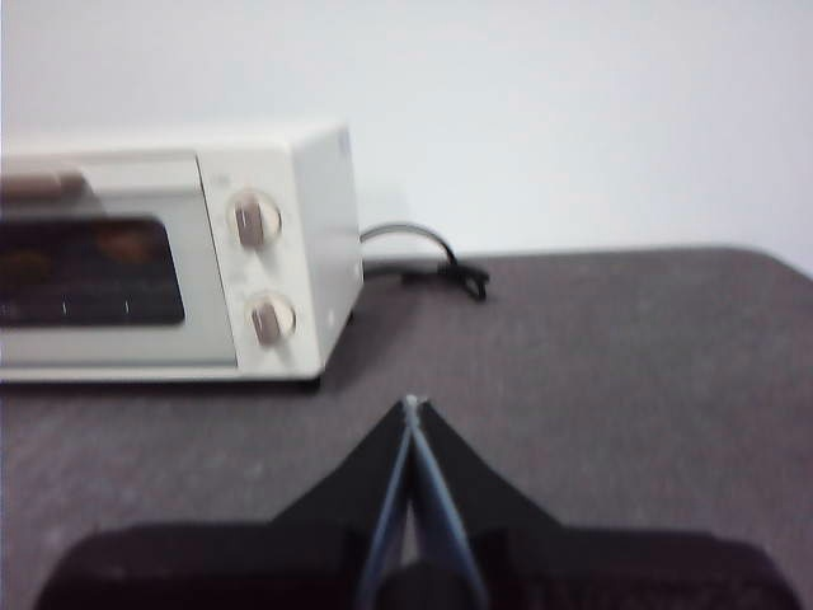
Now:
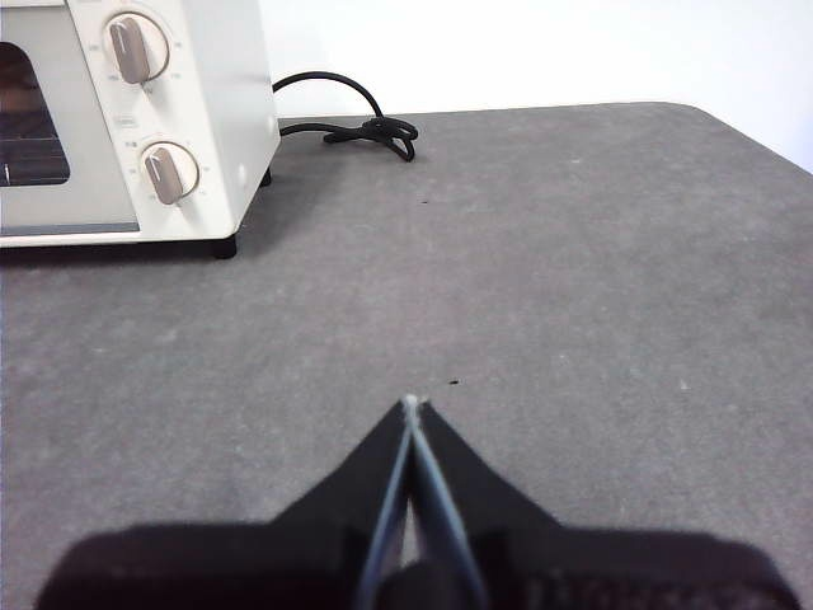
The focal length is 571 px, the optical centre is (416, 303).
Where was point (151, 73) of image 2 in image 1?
[265, 240]
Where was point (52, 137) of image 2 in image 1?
[176, 288]
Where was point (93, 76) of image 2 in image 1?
[216, 240]
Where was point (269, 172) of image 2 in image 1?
[352, 312]
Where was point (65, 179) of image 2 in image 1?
[179, 323]
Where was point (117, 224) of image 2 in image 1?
[219, 362]
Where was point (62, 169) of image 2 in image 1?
[178, 315]
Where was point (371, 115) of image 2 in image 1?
[446, 260]
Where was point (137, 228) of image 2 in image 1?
[236, 367]
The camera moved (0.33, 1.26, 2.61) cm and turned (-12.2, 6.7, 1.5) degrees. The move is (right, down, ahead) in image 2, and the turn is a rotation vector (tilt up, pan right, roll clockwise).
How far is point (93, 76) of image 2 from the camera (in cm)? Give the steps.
Match in image 1: (216, 240)
Lens distortion: small
Corrected for the turn = (216, 240) rotated by (12.2, -6.7, -1.5) degrees = (122, 112)
Parallax in y = 112 − 76 = 36 px
Pixels from centre = 112 − 303 = -191 px
Depth = (focal length × move down − pixels from centre × move ahead) / parallax = (571 × 1.26 − (-191) × 2.61) / 36 = (719.46 − (-498.51)) / 36 = 1217.97 / 36 = 33.8 cm
